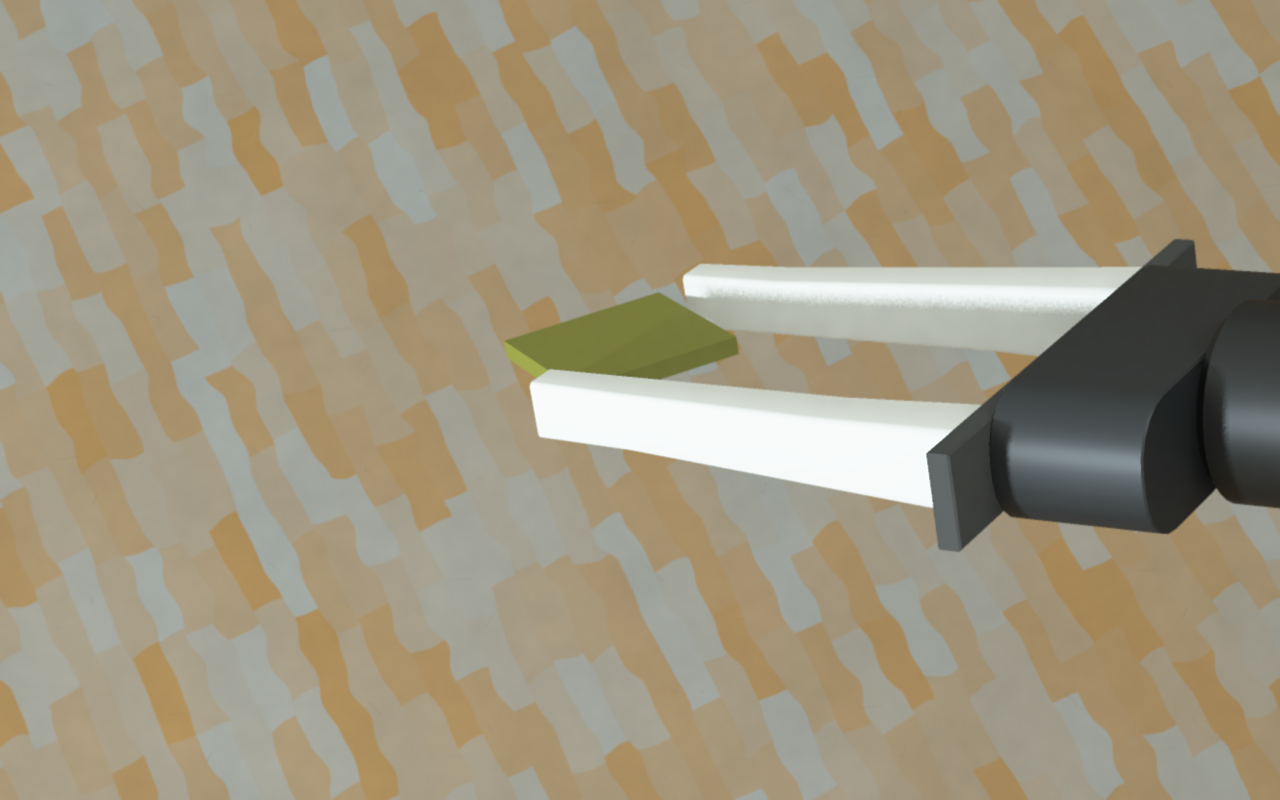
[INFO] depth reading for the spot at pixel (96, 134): 2.11 m
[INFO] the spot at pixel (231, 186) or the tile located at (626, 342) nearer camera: The tile located at (626, 342)
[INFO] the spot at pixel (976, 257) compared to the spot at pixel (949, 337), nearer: The spot at pixel (949, 337)
